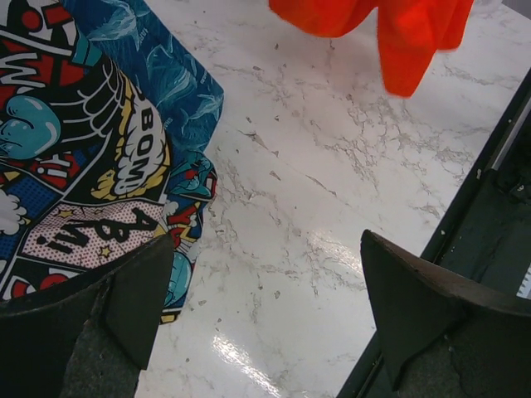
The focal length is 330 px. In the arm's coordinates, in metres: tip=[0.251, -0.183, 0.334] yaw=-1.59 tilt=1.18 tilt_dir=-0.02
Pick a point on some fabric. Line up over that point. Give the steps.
Fabric: at (96, 182)
Where the gripper would land: (268, 282)
Error right in the picture: about -0.163 m
Error up in the picture: about 0.082 m
Picture right, in the arm's axes = (cos(yaw), sin(yaw)) = (cos(-1.59), sin(-1.59)) = (-0.019, -1.000)
Picture up, in the arm's axes = (-sin(yaw), cos(yaw)) = (1.000, -0.019)
Move = error right * picture right + error up * picture up = -0.163 * (-0.019, -1.000) + 0.082 * (1.000, -0.019) = (0.085, 0.161) m
New position = tip + move = (0.251, -0.183) + (0.085, 0.161) = (0.336, -0.022) m
Length of the move = sqrt(0.085^2 + 0.161^2) = 0.182 m
Lined up before moving (within 0.02 m)? 0.182 >= 0.02, so no
